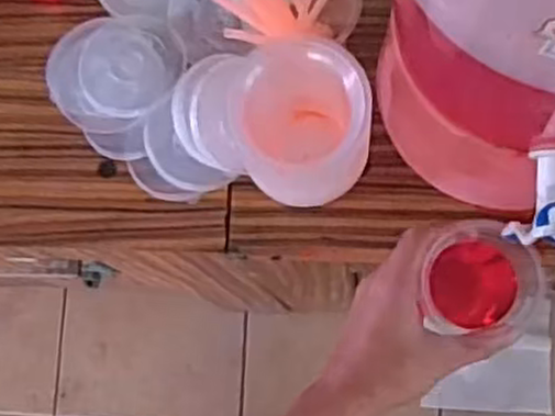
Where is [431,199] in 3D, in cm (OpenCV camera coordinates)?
(12.8, -0.6, 68.8)

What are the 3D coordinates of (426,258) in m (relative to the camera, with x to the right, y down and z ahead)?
(0.103, 0.036, 0.567)

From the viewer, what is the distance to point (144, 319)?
127.2cm

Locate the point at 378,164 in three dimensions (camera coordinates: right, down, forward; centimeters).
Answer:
(8.4, -3.6, 68.7)

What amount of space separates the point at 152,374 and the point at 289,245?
648mm

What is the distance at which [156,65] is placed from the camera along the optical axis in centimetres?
68.6

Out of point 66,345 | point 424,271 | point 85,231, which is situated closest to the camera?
point 424,271

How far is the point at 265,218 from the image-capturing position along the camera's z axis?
2.281 ft

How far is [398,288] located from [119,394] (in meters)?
0.815

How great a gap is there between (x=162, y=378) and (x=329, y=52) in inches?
34.14

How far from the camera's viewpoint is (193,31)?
2.321 ft

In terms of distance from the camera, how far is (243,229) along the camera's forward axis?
0.691m

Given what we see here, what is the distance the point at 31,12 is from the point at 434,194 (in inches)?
15.89

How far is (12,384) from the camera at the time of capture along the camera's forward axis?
4.129 ft

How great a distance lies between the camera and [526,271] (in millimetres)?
572

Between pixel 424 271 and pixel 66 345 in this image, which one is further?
pixel 66 345

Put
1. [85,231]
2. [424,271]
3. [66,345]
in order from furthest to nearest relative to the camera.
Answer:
[66,345], [85,231], [424,271]

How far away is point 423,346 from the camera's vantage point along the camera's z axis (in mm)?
551

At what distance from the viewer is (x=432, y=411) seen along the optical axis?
1.190 m

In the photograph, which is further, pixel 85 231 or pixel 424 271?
pixel 85 231

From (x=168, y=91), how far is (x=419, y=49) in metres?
0.226

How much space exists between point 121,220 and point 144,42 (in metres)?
0.152
